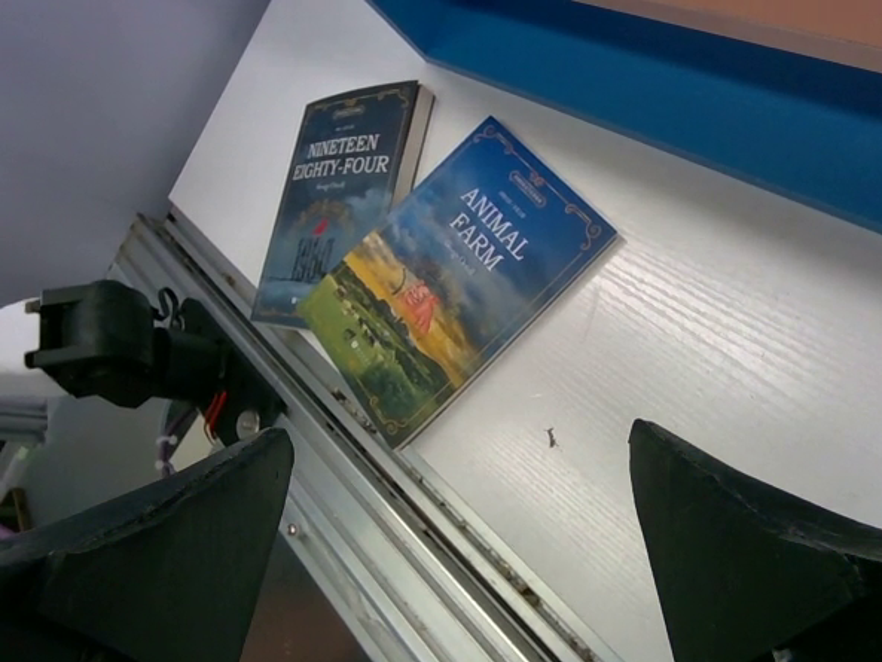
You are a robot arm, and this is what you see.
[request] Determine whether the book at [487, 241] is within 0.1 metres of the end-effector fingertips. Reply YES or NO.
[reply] NO.
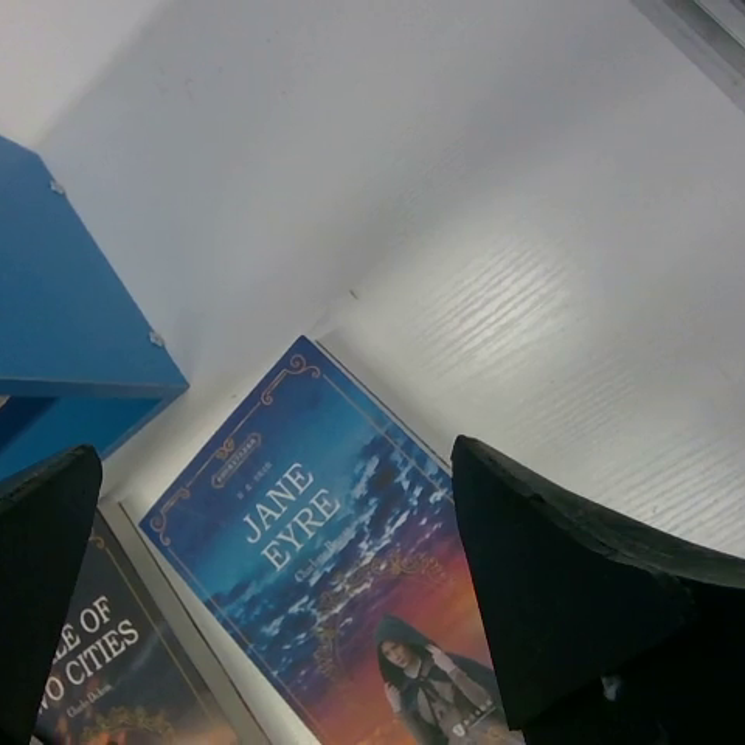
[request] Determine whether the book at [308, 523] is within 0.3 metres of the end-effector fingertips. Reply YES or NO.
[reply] YES.
